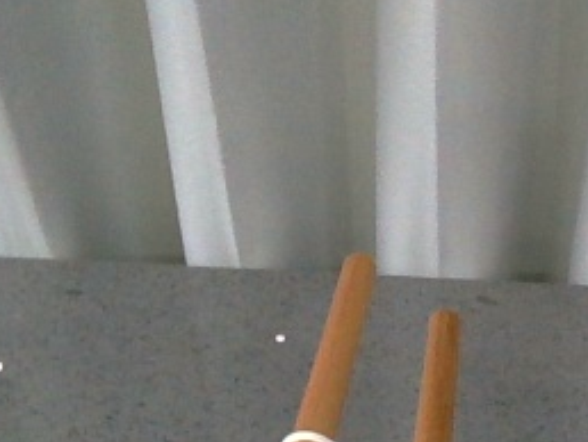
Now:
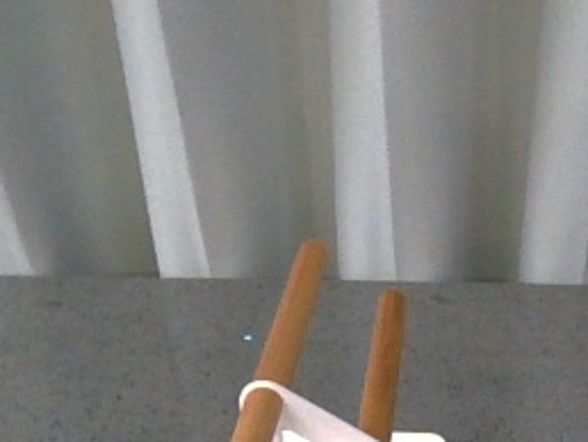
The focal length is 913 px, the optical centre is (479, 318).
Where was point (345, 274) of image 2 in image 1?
[383, 269]
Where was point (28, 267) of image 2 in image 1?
[47, 250]
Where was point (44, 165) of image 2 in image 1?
[66, 143]
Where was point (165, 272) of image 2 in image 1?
[192, 260]
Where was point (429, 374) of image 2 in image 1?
[475, 388]
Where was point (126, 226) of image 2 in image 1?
[152, 210]
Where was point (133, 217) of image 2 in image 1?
[160, 201]
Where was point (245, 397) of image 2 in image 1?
out of view
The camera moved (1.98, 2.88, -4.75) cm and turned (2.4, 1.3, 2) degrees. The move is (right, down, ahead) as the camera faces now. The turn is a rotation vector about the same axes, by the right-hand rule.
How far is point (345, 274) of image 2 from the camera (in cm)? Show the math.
In image 1: (383, 269)
Lens distortion: small
Corrected for the turn = (383, 269) rotated by (-2.4, -1.3, -2) degrees = (361, 311)
Parallax in y = 311 - 274 = 37 px
Pixels from centre = 311 - 318 = -7 px
Depth = (focal length · move down - pixels from centre · move ahead) / parallax = (913 · 2.88 - (-7) · (-4.75)) / 37 = (2629.44 - 33.25) / 37 = 2596.19 / 37 = 70.2 cm
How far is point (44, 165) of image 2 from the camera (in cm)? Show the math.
In image 1: (66, 143)
Lens distortion: small
Corrected for the turn = (66, 143) rotated by (-2.4, -1.3, -2) degrees = (38, 196)
Parallax in y = 196 - 165 = 31 px
Pixels from centre = 196 - 318 = -122 px
Depth = (focal length · move down - pixels from centre · move ahead) / parallax = (913 · 2.88 - (-122) · (-4.75)) / 31 = (2629.44 - 579.5) / 31 = 2049.94 / 31 = 66.1 cm
